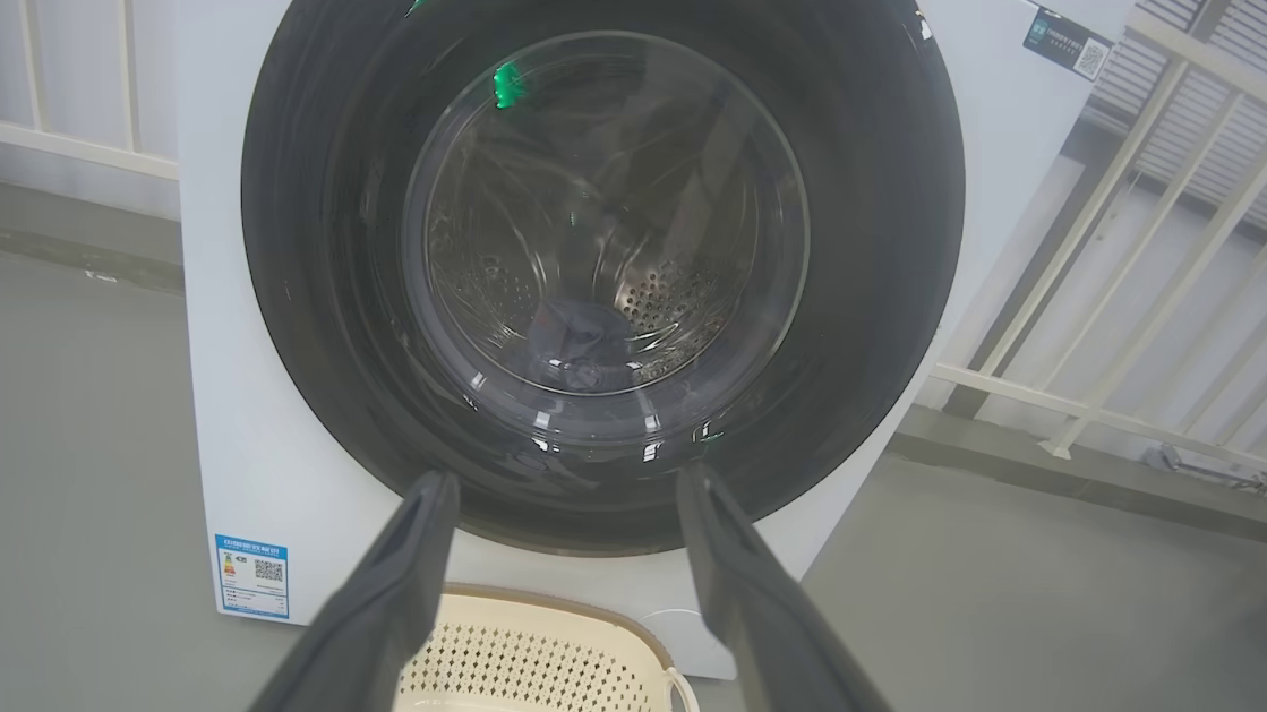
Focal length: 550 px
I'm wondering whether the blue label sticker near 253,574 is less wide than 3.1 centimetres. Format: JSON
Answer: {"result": false}
